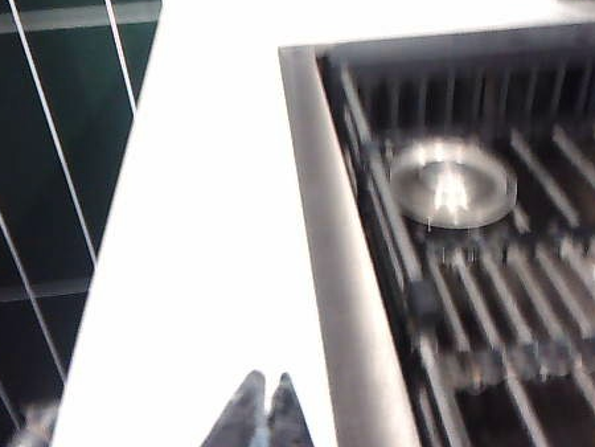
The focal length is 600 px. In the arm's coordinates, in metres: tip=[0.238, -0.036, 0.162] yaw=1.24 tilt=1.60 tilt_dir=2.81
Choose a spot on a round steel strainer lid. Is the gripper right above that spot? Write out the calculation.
Round steel strainer lid: at (451, 184)
Going straight down, the gripper lands: below the picture
Offset right in the picture ~ 0.075 m
Offset up in the picture ~ 0.257 m
Picture right, in the arm's axes = (cos(yaw), sin(yaw)) = (cos(1.24), sin(1.24)) = (0.325, 0.946)
Picture up, in the arm's axes = (-sin(yaw), cos(yaw)) = (-0.946, 0.325)
Move = offset right * picture right + offset up * picture up = 0.075 * (0.325, 0.946) + 0.257 * (-0.946, 0.325) = (-0.219, 0.154) m
Goal = tip + move = (0.238, -0.036) + (-0.219, 0.154) = (0.019, 0.118) m
Length of the move = sqrt((-0.219)**2 + 0.154**2) = 0.268 m
Lined up (within 0.02 m)? 0.268 >= 0.02, so no
